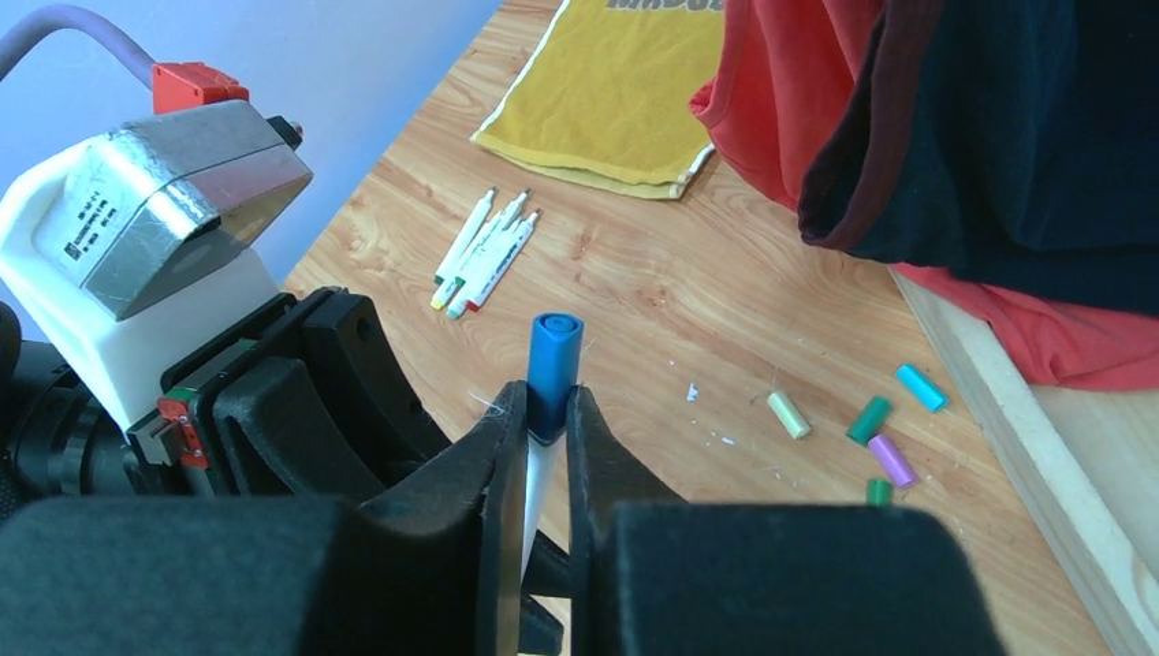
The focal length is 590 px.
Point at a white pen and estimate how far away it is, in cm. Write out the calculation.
Position in the image: (465, 238)
Opposite edges: (437, 284), (495, 187)
Apparent size = sqrt((495 - 437)**2 + (284 - 187)**2) = 113 px
True size ~ 11.0 cm
Depth = focal length * true size / apparent size = 590 * 11.0 / 113 = 57.4 cm
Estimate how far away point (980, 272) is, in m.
0.29
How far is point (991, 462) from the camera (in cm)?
32.3
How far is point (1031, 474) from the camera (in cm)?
28.2
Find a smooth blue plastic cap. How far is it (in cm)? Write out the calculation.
Position in the image: (556, 328)
Opposite edges: (544, 443), (559, 313)
Apparent size = sqrt((559 - 544)**2 + (443 - 313)**2) = 131 px
True size ~ 3.2 cm
Depth = focal length * true size / apparent size = 590 * 3.2 / 131 = 14.4 cm
